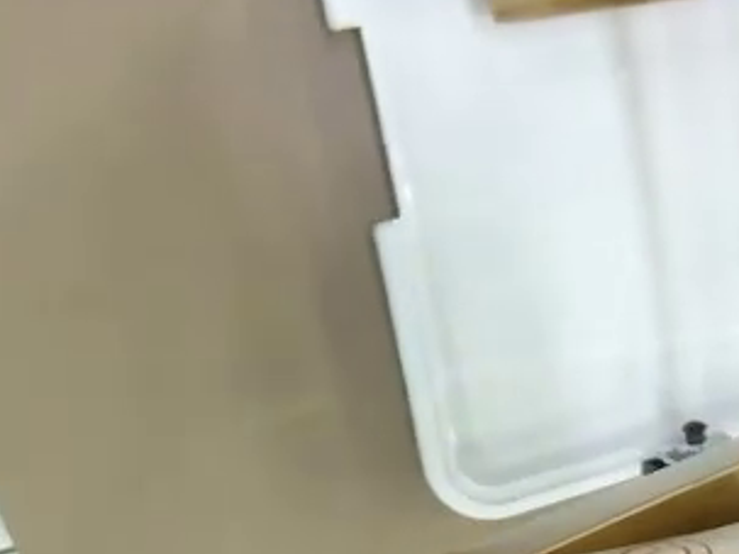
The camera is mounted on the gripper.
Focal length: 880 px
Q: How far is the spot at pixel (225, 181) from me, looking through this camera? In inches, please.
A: Around 17.8 in
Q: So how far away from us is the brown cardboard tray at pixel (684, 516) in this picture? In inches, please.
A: Around 6.5 in
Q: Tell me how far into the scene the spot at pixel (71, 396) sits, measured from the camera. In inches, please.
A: Around 18.0 in
